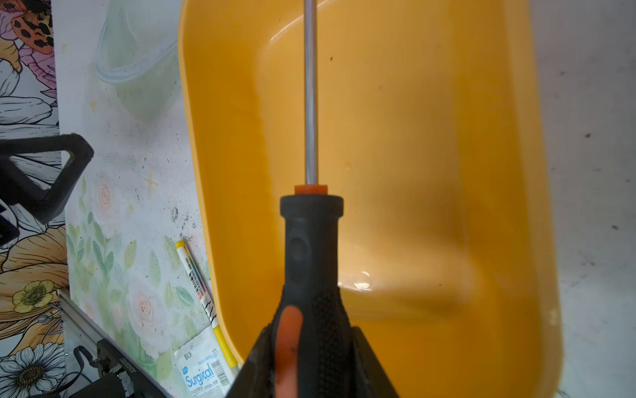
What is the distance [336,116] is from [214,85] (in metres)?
0.090

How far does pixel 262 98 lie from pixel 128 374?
44.9 cm

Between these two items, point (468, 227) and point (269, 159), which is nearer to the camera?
point (468, 227)

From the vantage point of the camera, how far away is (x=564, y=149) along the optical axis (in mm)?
115

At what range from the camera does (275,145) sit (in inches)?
7.55

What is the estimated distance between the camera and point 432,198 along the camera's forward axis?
0.145 m

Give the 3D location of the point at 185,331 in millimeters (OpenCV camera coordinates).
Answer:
(-172, 160, 283)

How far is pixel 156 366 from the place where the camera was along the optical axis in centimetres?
32.4

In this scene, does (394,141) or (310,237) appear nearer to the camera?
(310,237)

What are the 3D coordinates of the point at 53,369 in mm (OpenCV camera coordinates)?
(-679, 407, 546)

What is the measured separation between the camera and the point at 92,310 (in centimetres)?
42.6

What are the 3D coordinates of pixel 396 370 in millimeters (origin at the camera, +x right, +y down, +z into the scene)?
(45, 91, 126)

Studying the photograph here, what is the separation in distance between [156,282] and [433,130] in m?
0.371

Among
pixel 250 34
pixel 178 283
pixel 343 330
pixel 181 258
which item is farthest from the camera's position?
pixel 178 283

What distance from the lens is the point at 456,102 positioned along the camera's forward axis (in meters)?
0.135

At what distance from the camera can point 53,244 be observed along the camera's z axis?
50.1cm

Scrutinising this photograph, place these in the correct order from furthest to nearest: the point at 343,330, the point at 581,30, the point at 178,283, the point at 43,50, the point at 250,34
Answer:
the point at 43,50 → the point at 178,283 → the point at 250,34 → the point at 581,30 → the point at 343,330

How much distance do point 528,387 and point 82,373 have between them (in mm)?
766

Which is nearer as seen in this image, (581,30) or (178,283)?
(581,30)

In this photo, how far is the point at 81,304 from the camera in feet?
1.489

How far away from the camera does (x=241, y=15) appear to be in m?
0.161

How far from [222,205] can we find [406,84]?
0.467 feet
